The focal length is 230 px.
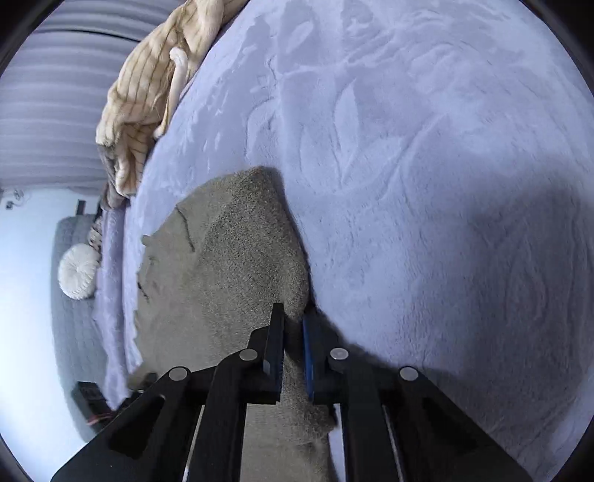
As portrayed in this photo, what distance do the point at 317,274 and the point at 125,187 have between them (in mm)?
439

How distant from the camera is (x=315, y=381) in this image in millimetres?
67

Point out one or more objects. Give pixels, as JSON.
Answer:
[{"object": "round white cushion", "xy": [78, 270]}]

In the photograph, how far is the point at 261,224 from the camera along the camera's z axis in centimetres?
11.7

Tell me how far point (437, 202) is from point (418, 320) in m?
0.04

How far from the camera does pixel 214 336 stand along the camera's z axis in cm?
15.2

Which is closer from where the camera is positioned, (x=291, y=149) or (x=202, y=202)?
(x=291, y=149)

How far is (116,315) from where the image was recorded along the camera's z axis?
0.54 metres

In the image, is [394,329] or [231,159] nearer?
[394,329]

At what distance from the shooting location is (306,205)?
0.364ft

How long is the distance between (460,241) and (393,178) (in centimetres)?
3.6

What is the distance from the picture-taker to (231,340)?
0.14 metres

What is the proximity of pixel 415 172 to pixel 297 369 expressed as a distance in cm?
10.2

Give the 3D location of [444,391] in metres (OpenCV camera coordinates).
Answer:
(0.059, 0.055, 0.062)

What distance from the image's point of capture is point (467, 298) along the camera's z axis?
0.06 m

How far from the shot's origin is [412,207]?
0.08 m

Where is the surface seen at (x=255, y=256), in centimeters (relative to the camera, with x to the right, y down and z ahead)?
(-2.0, 0.3, 12.1)

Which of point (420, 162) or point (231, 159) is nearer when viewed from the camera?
point (420, 162)
